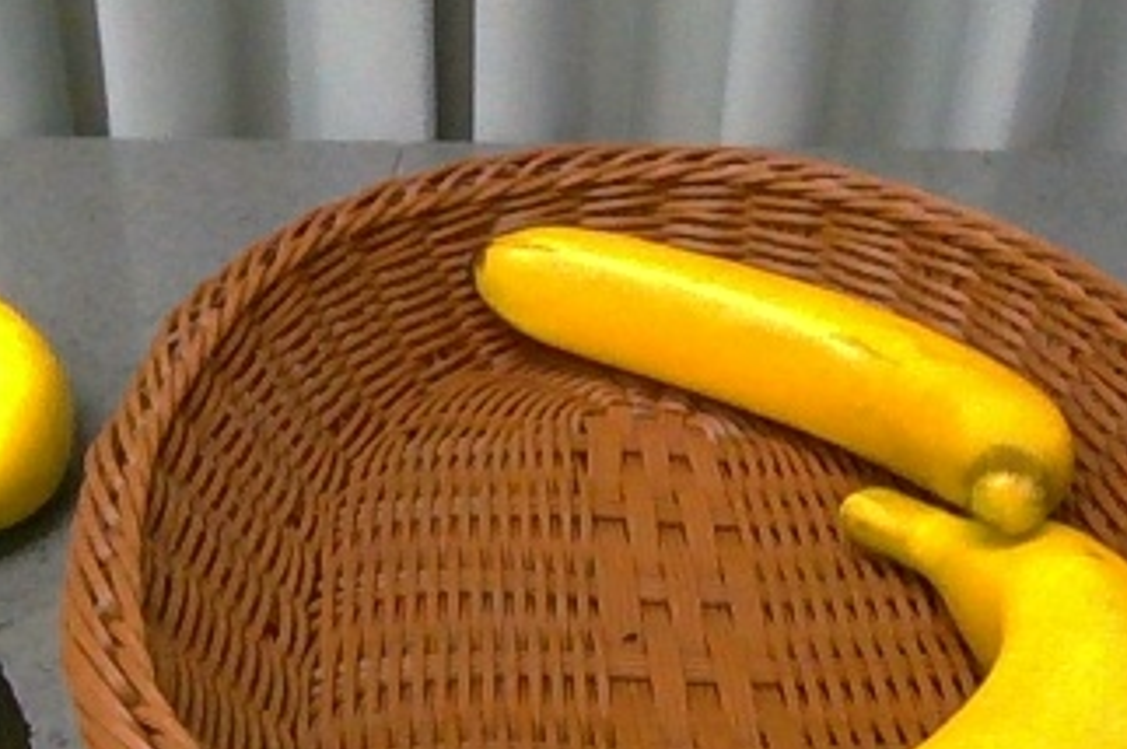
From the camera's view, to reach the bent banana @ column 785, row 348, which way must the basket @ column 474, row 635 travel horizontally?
Right

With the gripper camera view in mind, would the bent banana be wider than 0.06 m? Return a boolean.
False

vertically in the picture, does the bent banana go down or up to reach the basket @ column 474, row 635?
Down

